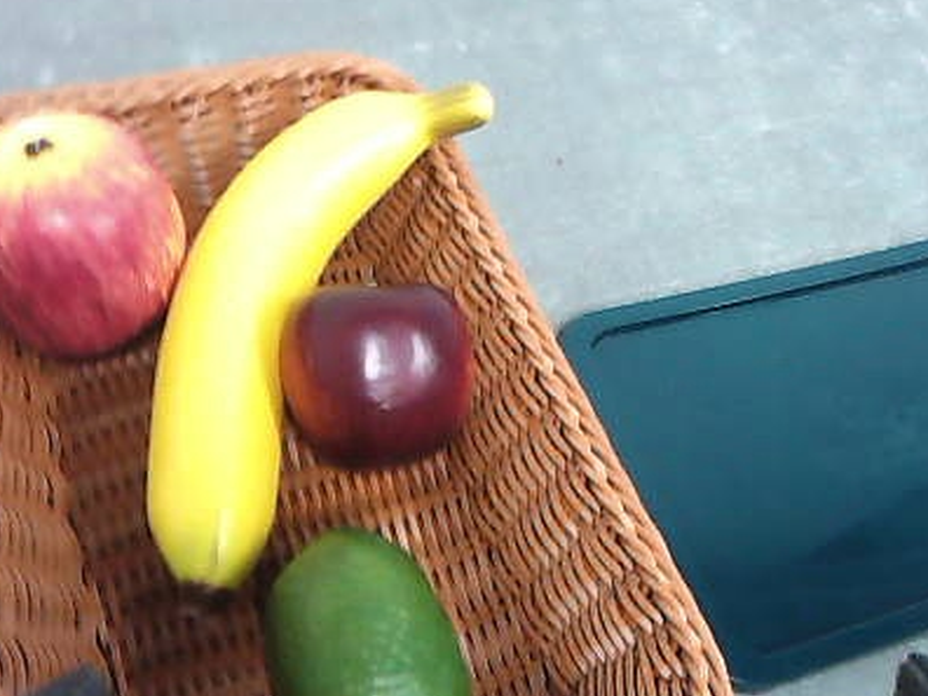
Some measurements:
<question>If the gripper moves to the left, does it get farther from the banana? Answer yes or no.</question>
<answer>no</answer>
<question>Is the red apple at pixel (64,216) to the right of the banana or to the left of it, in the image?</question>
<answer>left</answer>
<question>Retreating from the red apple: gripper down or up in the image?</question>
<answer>down</answer>
